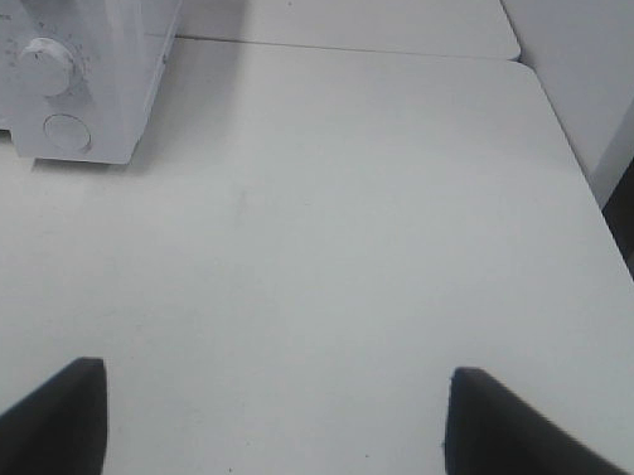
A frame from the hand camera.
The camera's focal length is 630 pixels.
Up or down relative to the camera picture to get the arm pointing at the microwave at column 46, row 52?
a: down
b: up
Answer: b
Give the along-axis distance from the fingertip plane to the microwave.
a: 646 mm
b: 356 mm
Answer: b
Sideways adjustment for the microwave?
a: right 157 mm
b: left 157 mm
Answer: b
